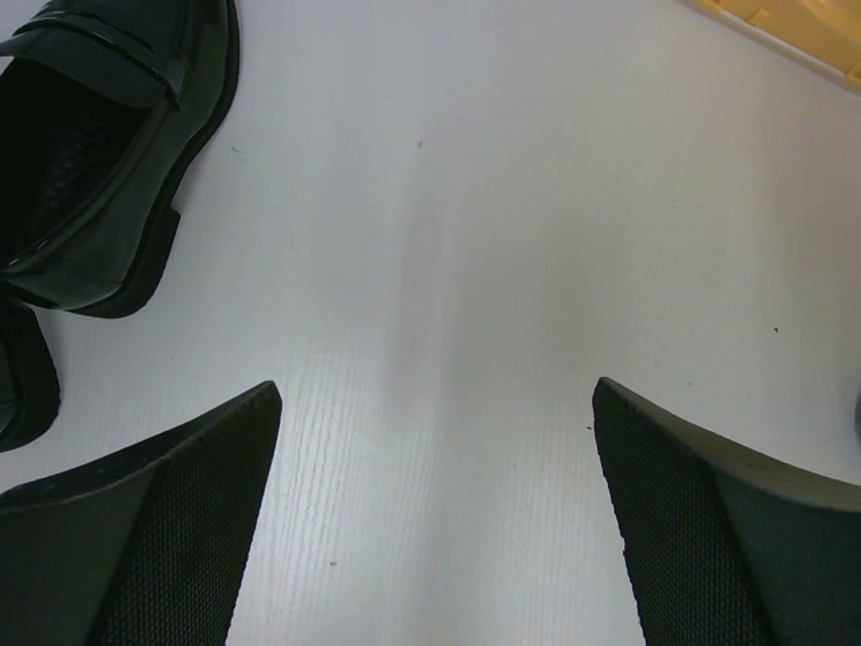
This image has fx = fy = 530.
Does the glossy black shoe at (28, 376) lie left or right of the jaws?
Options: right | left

left

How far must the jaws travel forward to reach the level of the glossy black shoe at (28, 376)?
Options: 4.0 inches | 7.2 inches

4.0 inches

